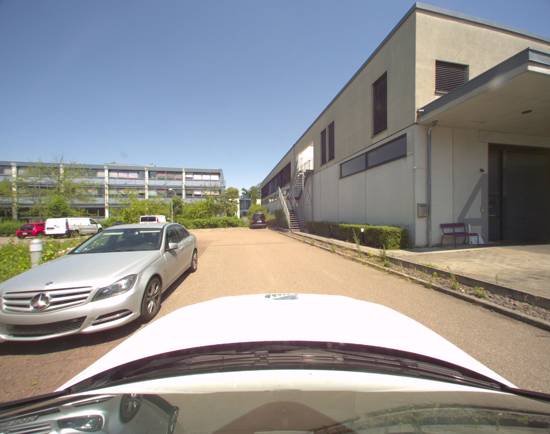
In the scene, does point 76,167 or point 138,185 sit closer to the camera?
point 76,167

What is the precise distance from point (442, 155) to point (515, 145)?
4.06 m

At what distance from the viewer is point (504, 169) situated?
9170 millimetres

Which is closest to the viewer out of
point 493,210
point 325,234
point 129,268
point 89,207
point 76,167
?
point 129,268

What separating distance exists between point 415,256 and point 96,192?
146 ft

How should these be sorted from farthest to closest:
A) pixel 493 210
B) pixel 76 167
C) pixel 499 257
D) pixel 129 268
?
pixel 76 167, pixel 493 210, pixel 499 257, pixel 129 268

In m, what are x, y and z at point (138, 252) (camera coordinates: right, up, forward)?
(-2.37, -0.62, 3.49)

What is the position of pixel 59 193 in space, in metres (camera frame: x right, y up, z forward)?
(-29.52, 3.01, 27.72)

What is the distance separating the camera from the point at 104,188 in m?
33.8

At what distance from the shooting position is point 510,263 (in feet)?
17.5

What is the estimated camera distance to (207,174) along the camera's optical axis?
37672 mm

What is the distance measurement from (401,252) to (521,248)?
421 cm

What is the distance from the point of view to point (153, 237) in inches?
228

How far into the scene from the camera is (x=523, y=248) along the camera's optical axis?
7.24m

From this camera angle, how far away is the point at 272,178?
1472 inches

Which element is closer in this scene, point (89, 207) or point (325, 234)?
point (325, 234)

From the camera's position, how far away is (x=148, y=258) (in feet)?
11.1

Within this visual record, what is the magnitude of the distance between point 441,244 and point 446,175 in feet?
8.96

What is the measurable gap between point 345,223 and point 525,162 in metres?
8.59

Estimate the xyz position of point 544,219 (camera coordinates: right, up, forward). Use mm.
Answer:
(12788, -153, 9899)

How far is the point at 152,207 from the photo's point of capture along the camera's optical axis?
29.2 meters

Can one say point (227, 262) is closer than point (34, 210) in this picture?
Yes

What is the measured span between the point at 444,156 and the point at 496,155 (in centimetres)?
333
